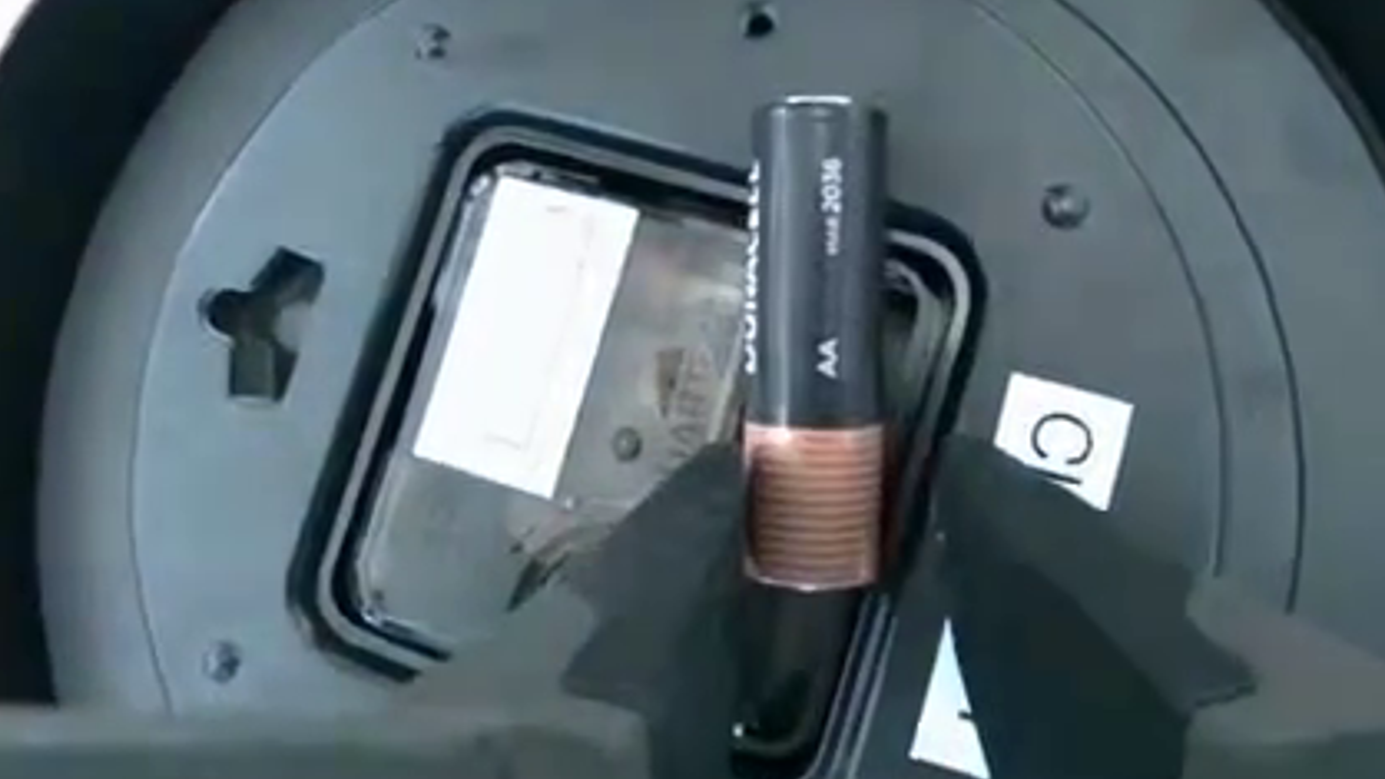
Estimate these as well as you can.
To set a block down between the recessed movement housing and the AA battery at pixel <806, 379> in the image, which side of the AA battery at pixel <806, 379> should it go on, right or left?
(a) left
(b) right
(a) left

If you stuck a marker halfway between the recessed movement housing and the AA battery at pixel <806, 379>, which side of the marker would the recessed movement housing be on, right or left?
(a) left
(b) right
(a) left

